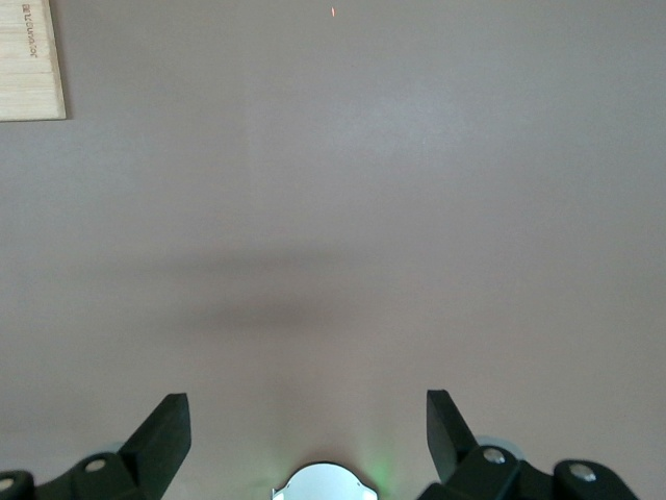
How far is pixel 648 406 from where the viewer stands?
683mm

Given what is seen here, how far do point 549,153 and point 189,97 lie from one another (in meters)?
0.558

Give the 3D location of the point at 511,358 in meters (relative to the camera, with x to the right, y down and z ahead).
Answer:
(0.296, 0.181, 0.675)

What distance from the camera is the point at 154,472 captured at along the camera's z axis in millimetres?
121

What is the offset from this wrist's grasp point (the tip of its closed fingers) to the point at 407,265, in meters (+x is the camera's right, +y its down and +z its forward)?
(0.127, -0.038, 0.487)

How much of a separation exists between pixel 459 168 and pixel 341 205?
19.1cm

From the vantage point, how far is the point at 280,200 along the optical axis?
638 millimetres

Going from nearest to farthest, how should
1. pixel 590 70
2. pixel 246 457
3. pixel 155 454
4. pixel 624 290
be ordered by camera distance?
pixel 155 454, pixel 590 70, pixel 624 290, pixel 246 457

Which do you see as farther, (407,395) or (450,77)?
(407,395)

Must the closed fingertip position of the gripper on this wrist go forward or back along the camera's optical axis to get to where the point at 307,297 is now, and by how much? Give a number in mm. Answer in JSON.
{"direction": "forward", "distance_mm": 502}

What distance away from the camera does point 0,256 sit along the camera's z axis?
66.7 centimetres

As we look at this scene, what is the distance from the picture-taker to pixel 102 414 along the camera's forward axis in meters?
0.716

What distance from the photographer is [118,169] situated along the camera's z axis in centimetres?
63.6

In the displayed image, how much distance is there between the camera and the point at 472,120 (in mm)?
607

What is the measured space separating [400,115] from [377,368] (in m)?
0.413

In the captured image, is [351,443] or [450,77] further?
[351,443]

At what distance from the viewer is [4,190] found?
2.121 ft

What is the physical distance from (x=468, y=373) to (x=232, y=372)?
1.327 feet

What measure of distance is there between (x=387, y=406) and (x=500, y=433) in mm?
204

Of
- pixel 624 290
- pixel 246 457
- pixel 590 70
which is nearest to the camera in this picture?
pixel 590 70

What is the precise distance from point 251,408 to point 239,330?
0.146 m

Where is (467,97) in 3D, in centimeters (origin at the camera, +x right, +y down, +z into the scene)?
(19.8, -23.1, 60.1)

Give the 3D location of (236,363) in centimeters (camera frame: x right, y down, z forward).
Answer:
(-17.0, 19.1, 69.1)

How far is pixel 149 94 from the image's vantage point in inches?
24.15

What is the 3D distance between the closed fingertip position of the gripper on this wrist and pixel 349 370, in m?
0.544

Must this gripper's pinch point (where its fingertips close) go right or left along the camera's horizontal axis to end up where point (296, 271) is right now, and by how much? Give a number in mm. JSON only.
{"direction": "left", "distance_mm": 54}

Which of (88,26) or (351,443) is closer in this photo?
(88,26)
